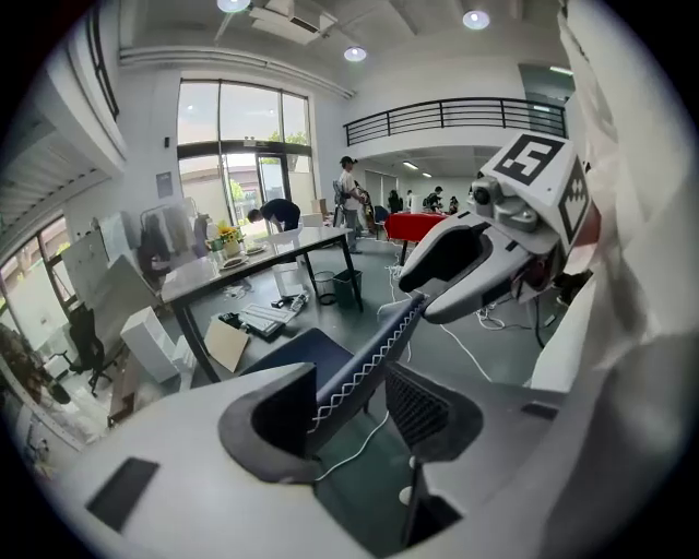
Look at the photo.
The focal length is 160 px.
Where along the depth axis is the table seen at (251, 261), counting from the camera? 67.3cm.
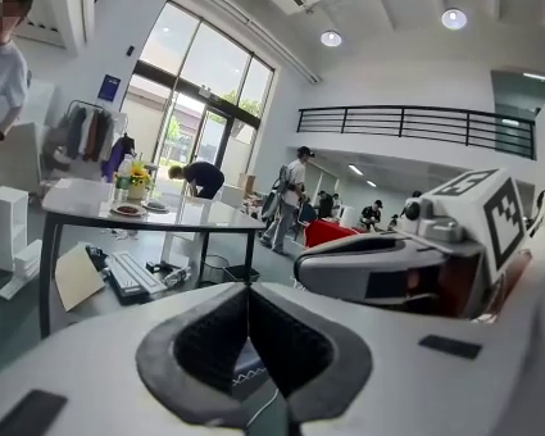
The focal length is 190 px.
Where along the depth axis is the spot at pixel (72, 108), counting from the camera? 176.8cm.
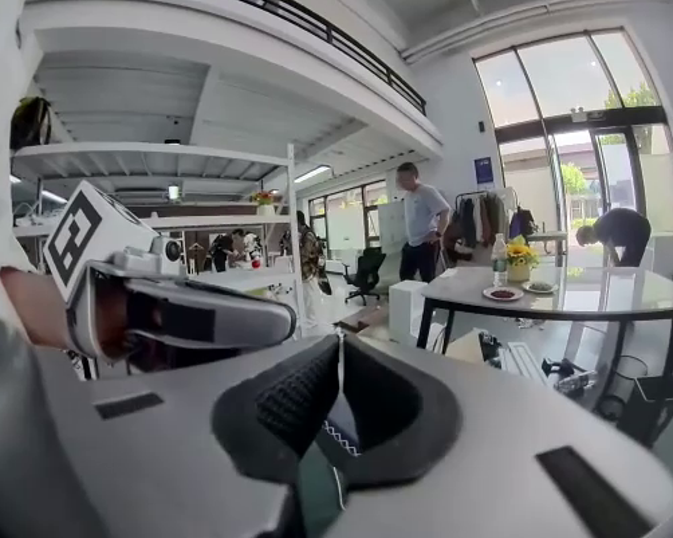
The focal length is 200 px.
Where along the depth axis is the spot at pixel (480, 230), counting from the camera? 279.5cm.
